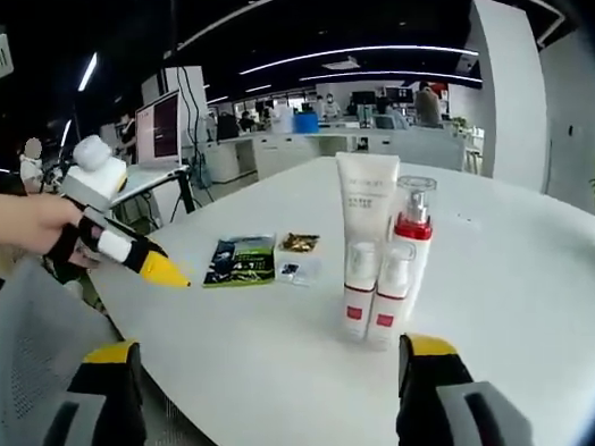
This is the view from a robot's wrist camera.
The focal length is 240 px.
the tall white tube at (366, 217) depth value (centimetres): 22.6
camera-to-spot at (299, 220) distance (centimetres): 53.3
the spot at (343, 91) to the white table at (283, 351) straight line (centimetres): 571.9
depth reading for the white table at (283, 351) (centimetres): 23.3
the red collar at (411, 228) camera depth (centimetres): 20.1
